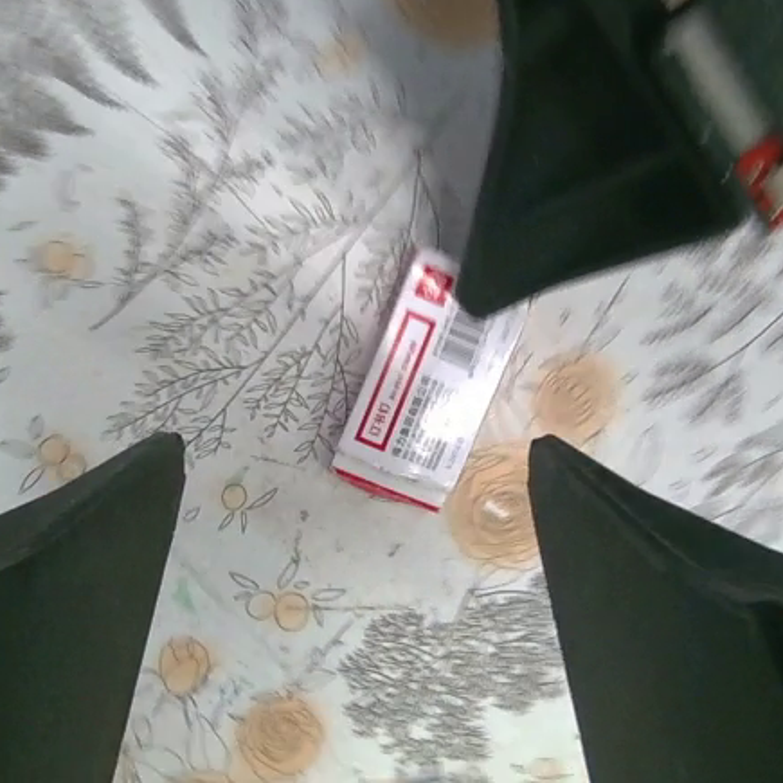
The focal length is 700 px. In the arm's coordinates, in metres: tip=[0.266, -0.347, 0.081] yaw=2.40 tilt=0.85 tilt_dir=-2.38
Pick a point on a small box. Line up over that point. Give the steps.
Small box: pixel (440, 360)
Where the gripper would land: (338, 413)
Error right in the picture: about 0.031 m
Error up in the picture: about 0.016 m
Picture right, in the arm's axes = (cos(yaw), sin(yaw)) = (cos(2.40), sin(2.40)) = (-0.737, 0.675)
Picture up, in the arm's axes = (-sin(yaw), cos(yaw)) = (-0.675, -0.737)
Move = error right * picture right + error up * picture up = 0.031 * (-0.737, 0.675) + 0.016 * (-0.675, -0.737) = (-0.034, 0.009) m
Target = tip + move = (0.266, -0.347) + (-0.034, 0.009) = (0.232, -0.338) m
Length of the move = sqrt((-0.034)^2 + 0.009^2) = 0.035 m
Lined up already (within 0.02 m)? 0.035 >= 0.02, so no
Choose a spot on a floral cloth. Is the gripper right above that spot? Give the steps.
Floral cloth: pixel (123, 166)
Where the gripper would land: (338, 413)
Error right in the picture: about -0.066 m
Error up in the picture: about 0.077 m
Picture right, in the arm's axes = (cos(yaw), sin(yaw)) = (cos(2.40), sin(2.40)) = (-0.737, 0.675)
Picture up, in the arm's axes = (-sin(yaw), cos(yaw)) = (-0.675, -0.737)
Move = error right * picture right + error up * picture up = -0.066 * (-0.737, 0.675) + 0.077 * (-0.675, -0.737) = (-0.003, -0.101) m
Target = tip + move = (0.266, -0.347) + (-0.003, -0.101) = (0.263, -0.448) m
Length of the move = sqrt((-0.003)^2 + (-0.101)^2) = 0.101 m
Lined up (within 0.02 m)? 0.101 >= 0.02, so no
